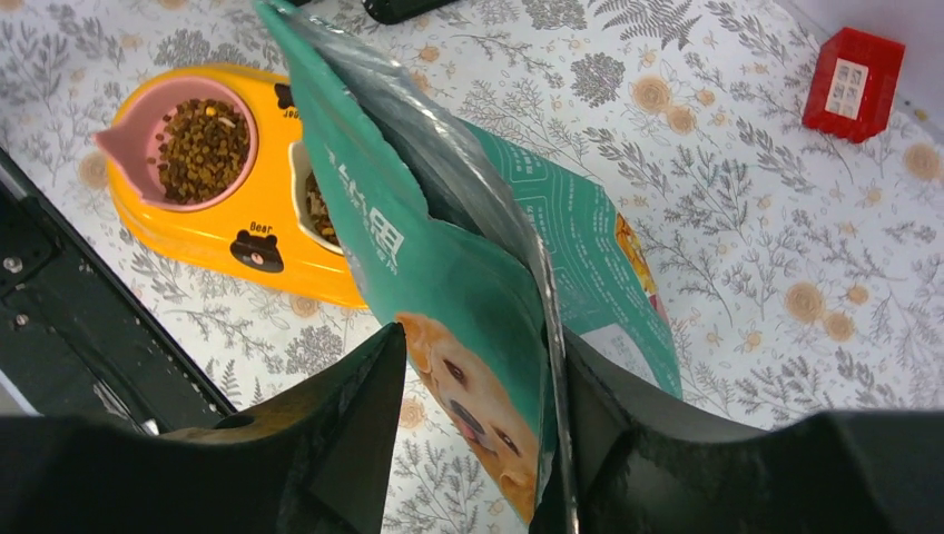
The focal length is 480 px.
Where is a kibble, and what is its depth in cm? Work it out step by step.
Location: (205, 138)
Edges: (183, 204), (215, 102)
Apparent size = √((215 − 183)² + (204 − 102)²) = 107 px
True size ≈ 10.5 cm
Distance = focal length × true size ÷ apparent size = 480 × 10.5 ÷ 107 = 47.1 cm
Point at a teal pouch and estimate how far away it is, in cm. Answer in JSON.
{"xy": [428, 184], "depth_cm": 14.0}
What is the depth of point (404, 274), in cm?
18.0
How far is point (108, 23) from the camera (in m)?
0.510
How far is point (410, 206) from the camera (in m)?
0.150
